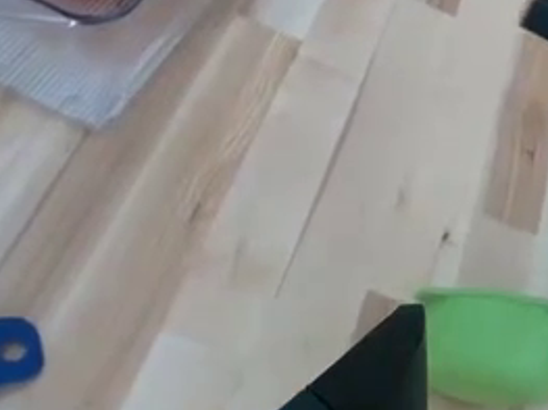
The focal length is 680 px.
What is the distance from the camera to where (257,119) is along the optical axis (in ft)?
1.345

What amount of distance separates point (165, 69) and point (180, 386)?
184 mm

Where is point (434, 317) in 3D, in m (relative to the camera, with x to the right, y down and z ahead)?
(0.080, 0.057, 0.332)

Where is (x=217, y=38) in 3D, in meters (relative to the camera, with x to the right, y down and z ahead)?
(-0.032, -0.102, 0.433)

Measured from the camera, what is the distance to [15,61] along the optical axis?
1.316ft

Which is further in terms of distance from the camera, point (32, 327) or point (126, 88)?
point (126, 88)

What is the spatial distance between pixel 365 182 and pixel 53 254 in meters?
0.169

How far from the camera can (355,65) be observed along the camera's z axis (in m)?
0.443

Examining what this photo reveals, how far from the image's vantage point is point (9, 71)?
1.303 ft

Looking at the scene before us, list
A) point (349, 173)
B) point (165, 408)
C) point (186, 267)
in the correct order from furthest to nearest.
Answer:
point (349, 173), point (186, 267), point (165, 408)

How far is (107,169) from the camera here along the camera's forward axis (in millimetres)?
378

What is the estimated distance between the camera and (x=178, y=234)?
36.9cm

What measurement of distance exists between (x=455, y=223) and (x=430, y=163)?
0.043m

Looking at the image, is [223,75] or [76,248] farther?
[223,75]

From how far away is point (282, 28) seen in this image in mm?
447

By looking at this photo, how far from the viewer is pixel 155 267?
0.359 metres

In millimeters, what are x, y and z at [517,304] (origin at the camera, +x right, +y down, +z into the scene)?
(115, 48, 304)

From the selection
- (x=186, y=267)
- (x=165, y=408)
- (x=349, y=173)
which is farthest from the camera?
(x=349, y=173)

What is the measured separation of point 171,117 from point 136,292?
0.104 metres

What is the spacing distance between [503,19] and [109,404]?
1.227ft

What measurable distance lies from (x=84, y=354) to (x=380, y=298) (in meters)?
0.147

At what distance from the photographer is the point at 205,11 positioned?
44.2 centimetres
